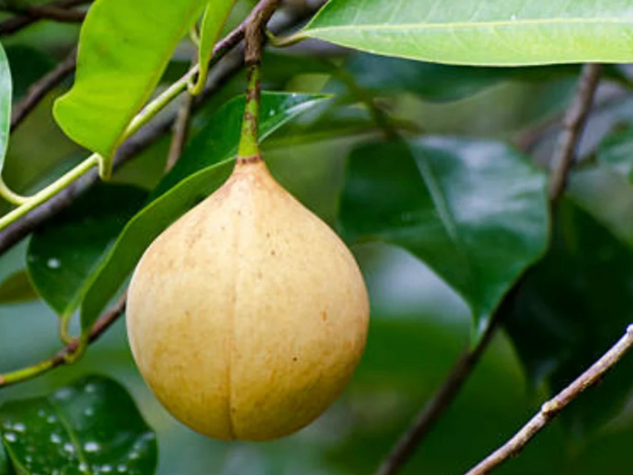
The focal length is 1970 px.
Before I pick it up, is the ripe yellow nutmeg fruit at 247,311 wider than 90 millimeters?
A. Yes B. No
B
